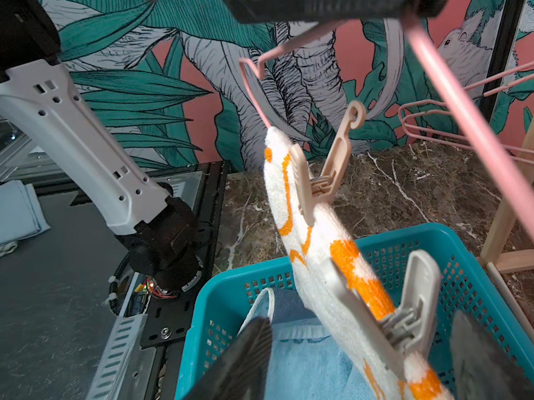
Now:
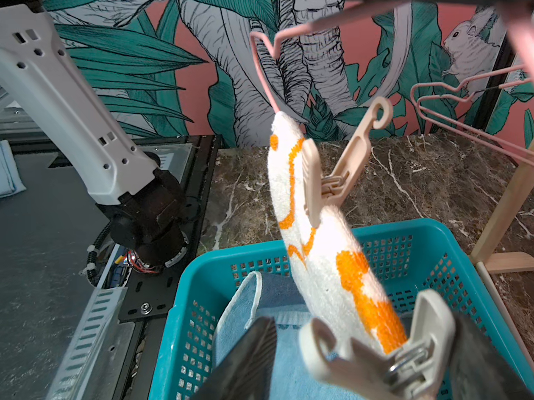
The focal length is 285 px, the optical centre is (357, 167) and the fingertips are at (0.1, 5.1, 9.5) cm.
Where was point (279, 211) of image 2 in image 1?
[279, 218]
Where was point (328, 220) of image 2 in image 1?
[321, 217]
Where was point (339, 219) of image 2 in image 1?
[330, 214]
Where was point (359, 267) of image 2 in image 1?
[350, 253]
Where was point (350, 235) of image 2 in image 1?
[341, 227]
